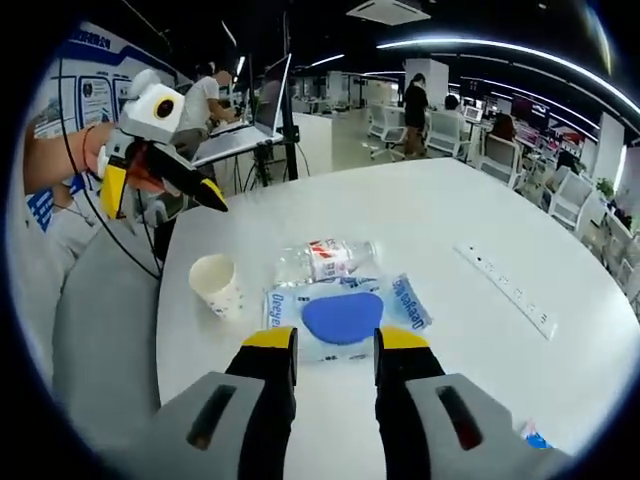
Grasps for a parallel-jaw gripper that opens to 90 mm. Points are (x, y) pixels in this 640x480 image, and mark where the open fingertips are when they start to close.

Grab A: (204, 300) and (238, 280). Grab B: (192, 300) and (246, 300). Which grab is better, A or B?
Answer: B

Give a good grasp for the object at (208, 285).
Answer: [[196, 306], [246, 274]]

